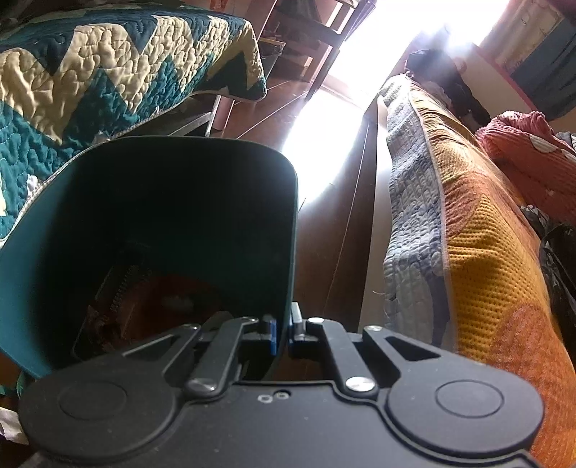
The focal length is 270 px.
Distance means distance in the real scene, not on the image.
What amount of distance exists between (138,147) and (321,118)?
116.6 cm

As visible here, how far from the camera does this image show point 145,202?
0.733ft

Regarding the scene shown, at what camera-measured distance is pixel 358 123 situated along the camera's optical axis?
134.8 centimetres

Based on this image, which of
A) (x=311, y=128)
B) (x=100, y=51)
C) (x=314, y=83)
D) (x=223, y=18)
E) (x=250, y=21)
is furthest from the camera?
(x=314, y=83)

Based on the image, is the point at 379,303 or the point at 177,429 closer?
the point at 177,429

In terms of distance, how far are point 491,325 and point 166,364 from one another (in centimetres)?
19.7

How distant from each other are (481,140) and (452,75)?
2.456 ft

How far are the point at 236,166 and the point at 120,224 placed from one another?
0.470 feet

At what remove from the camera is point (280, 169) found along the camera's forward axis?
0.186m

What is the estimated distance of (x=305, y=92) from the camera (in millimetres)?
1360

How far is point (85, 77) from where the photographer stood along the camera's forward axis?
0.197 m

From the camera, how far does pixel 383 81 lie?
1304mm

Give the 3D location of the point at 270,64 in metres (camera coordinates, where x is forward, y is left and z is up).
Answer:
(0.896, 0.049, 0.724)

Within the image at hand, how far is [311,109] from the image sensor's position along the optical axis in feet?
3.977

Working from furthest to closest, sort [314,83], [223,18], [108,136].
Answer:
1. [314,83]
2. [223,18]
3. [108,136]

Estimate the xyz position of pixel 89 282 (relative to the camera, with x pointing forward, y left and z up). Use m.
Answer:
(0.223, 0.201, -0.038)

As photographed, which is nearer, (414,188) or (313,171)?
(414,188)

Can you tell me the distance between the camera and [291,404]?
0.169ft

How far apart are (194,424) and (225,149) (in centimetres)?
18.3

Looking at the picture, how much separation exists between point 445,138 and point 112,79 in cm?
50.7

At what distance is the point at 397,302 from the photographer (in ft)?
0.810

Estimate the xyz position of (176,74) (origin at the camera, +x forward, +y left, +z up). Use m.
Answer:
(0.362, 0.181, 0.290)
